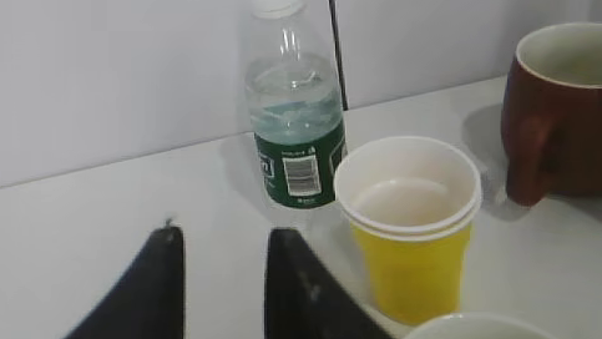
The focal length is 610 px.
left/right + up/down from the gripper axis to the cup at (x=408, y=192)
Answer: Move 0.107 m to the right and 0.092 m down.
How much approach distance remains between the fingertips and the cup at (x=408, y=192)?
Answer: Approximately 0.209 m.
